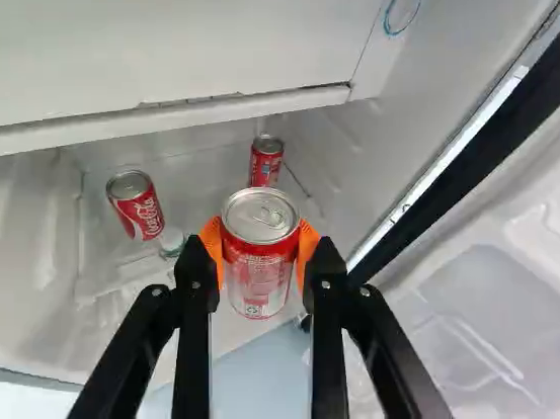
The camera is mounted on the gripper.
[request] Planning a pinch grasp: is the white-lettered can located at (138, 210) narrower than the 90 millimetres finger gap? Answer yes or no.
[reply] yes
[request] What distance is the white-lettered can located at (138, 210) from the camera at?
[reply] 321 millimetres
